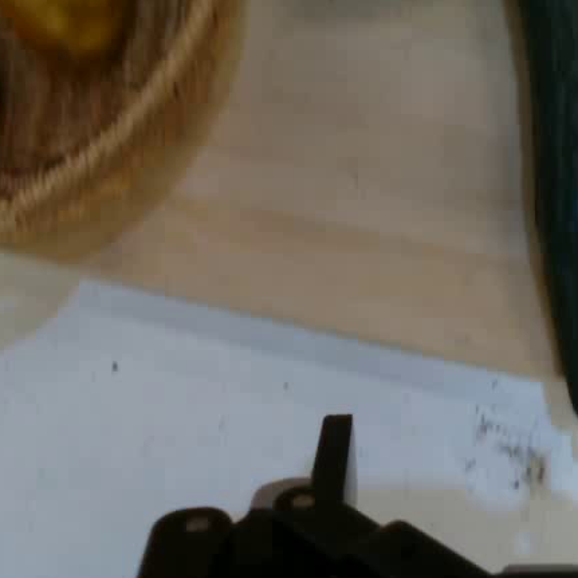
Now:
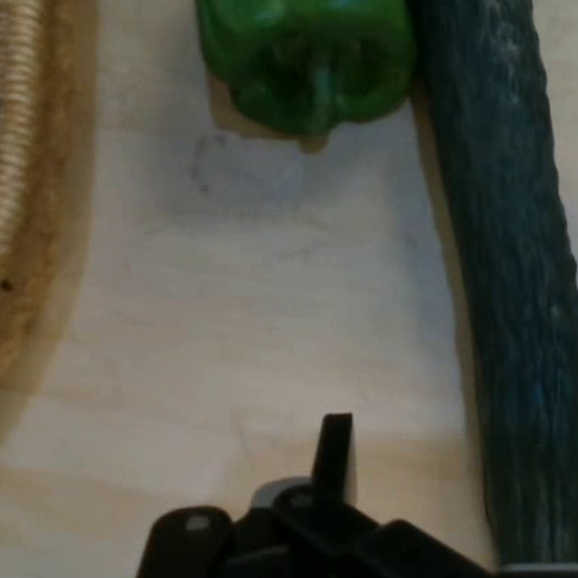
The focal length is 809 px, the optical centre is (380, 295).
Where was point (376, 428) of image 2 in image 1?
[457, 168]
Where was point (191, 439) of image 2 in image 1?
[320, 176]
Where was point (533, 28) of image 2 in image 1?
out of view
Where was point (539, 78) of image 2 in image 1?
out of view
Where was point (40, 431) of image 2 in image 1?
[210, 170]
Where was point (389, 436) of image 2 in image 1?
[467, 173]
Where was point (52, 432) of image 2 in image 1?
[218, 171]
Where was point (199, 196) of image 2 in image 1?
[326, 3]
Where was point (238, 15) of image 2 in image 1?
out of view
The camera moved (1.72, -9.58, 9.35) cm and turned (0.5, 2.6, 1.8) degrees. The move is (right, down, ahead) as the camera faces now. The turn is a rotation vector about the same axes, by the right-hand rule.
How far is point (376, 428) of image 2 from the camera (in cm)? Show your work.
In image 1: (457, 168)
Lens distortion: small
With the camera's turn undone = (457, 168) rotated by (-0.5, -2.6, -1.8) degrees = (416, 174)
Shift in y = 174 − 428 = -254 px
Pixels from centre = 174 − 295 = -121 px
Depth = (focal length × move down − pixels from centre × move ahead) ÷ shift = (809 × (-9.58) − (-121) × 9.35) ÷ (-254) = (-7750.22 − (-1131.35)) ÷ (-254) = -6618.87 ÷ (-254) = 26.1 cm
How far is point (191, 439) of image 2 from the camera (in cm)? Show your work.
In image 1: (320, 176)
Lens distortion: small
With the camera's turn undone = (320, 176) rotated by (-0.5, -2.6, -1.8) degrees = (279, 185)
Shift in y = 185 − 439 = -254 px
Pixels from centre = 185 − 295 = -110 px
Depth = (focal length × move down − pixels from centre × move ahead) ÷ shift = (809 × (-9.58) − (-110) × 9.35) ÷ (-254) = (-7750.22 − (-1028.5)) ÷ (-254) = -6721.72 ÷ (-254) = 26.5 cm
